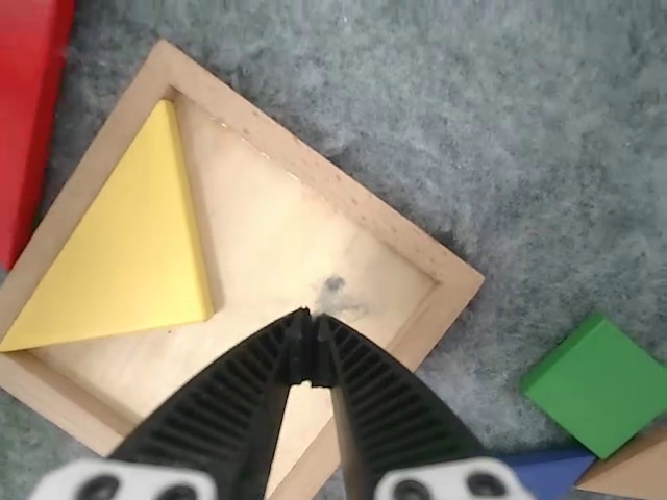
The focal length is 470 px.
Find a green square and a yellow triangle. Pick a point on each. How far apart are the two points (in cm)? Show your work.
Green square: at (599, 386), depth ≈ 15.1 cm
Yellow triangle: at (136, 251), depth ≈ 14.4 cm
Difference in the image plane ≈ 15.2 cm
Depth difference = 15.1 - 14.4 = 0.7 cm
Distance = sqrt(difference in the image plane^2 + depth difference^2) = sqrt(15.2^2 + 0.7^2) = 15.2 cm
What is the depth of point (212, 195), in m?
0.150
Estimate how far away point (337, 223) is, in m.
0.152
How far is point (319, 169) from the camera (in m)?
0.142
